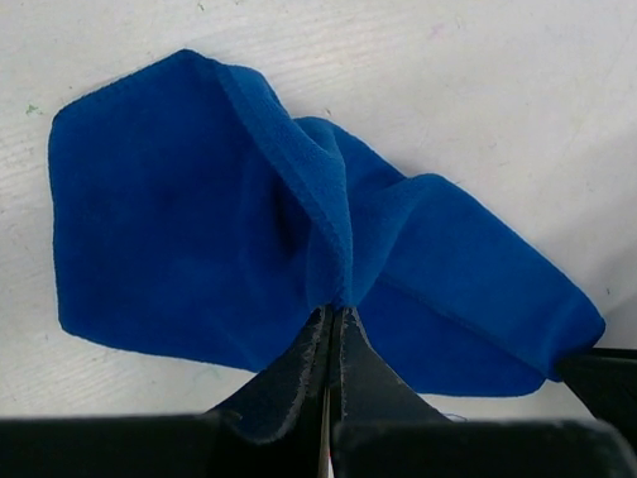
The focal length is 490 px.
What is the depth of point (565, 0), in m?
0.285
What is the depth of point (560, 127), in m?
0.298
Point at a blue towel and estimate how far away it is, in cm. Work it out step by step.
Position in the image: (218, 216)
Edges: (51, 182), (551, 265)
Apparent size = √((551 − 51)² + (265 − 182)²) = 507 px
True size ≈ 26.9 cm
Depth = focal length × true size / apparent size = 490 × 26.9 / 507 = 26.0 cm
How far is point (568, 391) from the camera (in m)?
0.334
